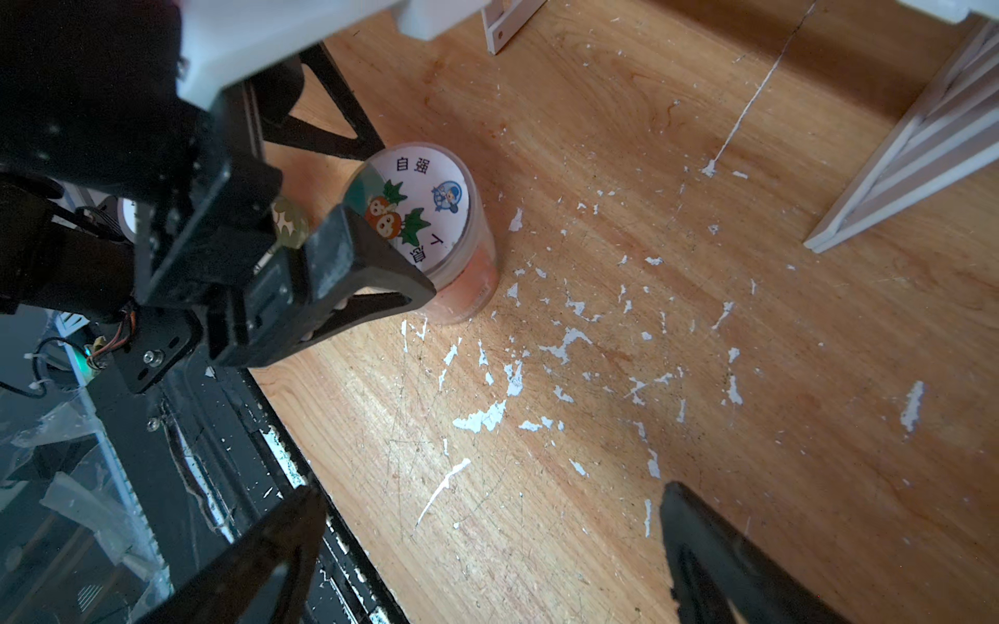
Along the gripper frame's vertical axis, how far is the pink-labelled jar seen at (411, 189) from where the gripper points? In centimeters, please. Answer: It's 5.6 centimeters up.
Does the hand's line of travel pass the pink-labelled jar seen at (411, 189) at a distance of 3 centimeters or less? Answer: no
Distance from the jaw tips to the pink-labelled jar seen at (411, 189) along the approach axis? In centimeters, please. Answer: Looks like 13.0 centimeters.
